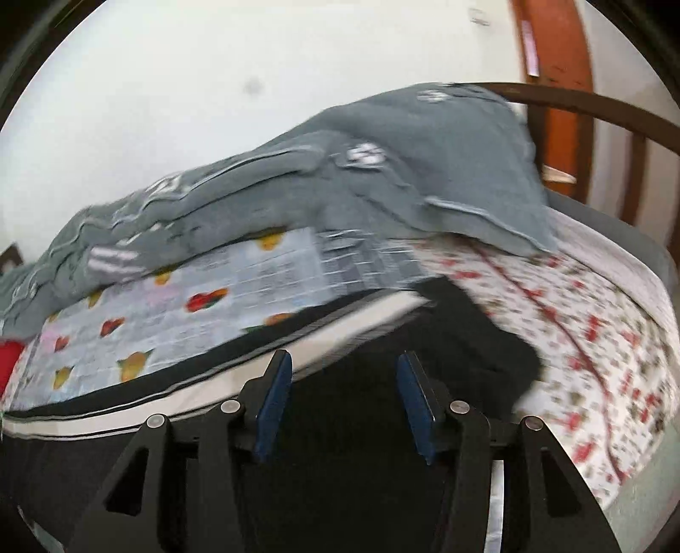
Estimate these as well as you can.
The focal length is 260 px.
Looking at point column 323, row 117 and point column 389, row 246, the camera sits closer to point column 389, row 246.
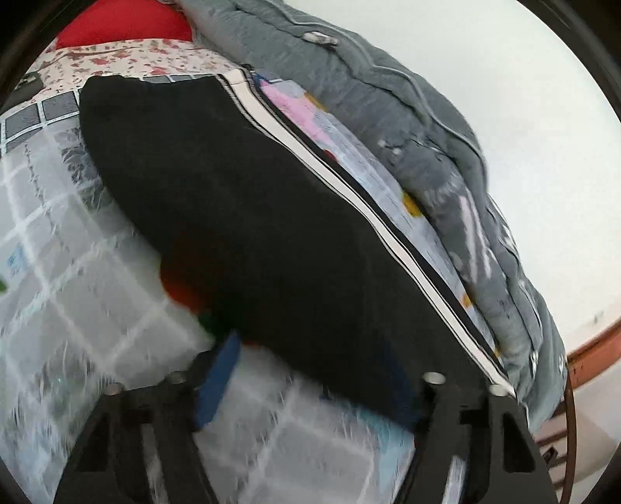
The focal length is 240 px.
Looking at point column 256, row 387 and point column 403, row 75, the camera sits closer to point column 256, row 387.
